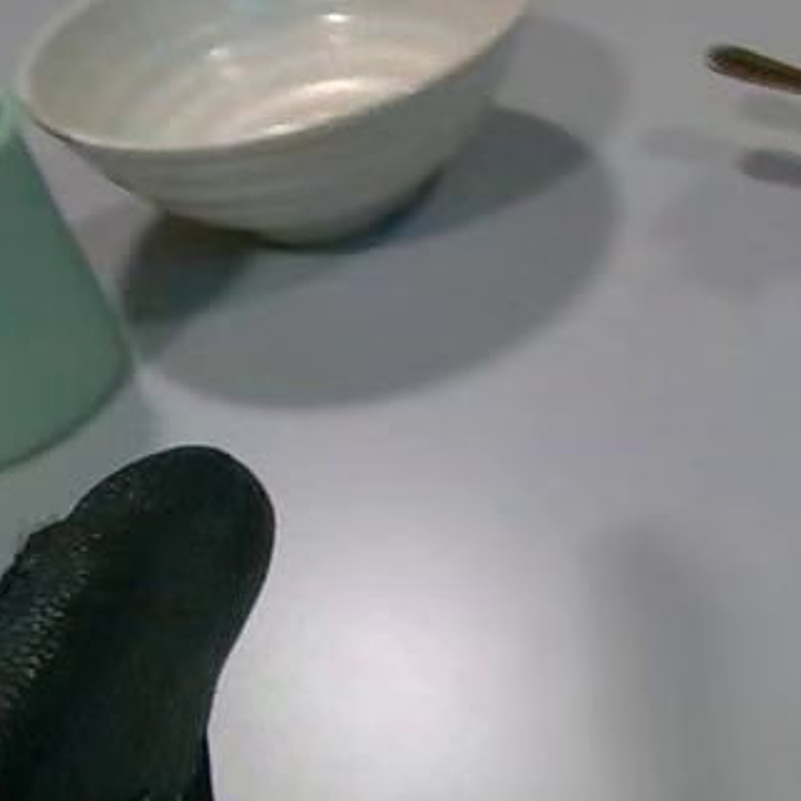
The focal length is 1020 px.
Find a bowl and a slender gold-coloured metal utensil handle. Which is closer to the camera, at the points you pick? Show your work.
Bowl: pixel (275, 78), depth ~ 36.4 cm
Slender gold-coloured metal utensil handle: pixel (734, 63), depth ~ 31.8 cm
Compare the depths: 31.8 < 36.4
Answer: slender gold-coloured metal utensil handle
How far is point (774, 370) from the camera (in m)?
0.259
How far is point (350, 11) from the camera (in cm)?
36.3
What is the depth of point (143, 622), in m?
0.072
